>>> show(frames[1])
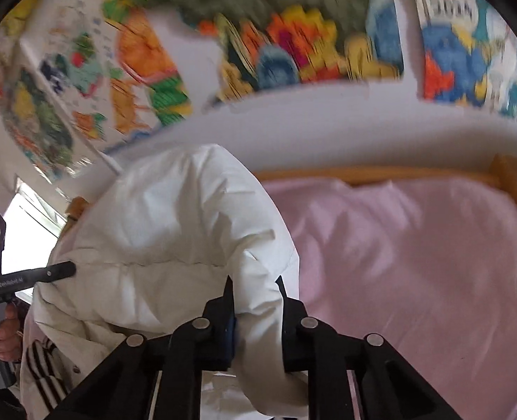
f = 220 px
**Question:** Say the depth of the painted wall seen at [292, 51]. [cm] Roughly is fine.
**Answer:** approx. 19 centimetres

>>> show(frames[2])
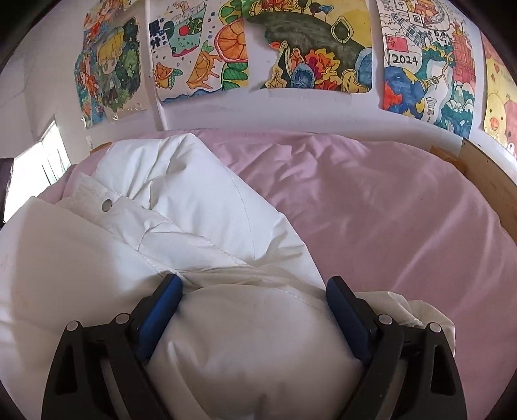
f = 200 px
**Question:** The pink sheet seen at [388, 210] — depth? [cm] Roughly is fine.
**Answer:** approx. 17 centimetres

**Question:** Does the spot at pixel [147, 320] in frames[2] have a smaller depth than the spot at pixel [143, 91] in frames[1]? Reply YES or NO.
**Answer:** YES

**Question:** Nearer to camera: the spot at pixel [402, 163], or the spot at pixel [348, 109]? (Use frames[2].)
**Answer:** the spot at pixel [402, 163]

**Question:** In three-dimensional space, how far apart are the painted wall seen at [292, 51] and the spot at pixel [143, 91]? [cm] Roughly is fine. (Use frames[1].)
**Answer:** approx. 21 centimetres

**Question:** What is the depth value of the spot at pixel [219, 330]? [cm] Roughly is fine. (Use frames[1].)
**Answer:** approx. 7 centimetres

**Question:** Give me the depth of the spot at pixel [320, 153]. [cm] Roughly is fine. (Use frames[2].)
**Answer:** approx. 28 centimetres

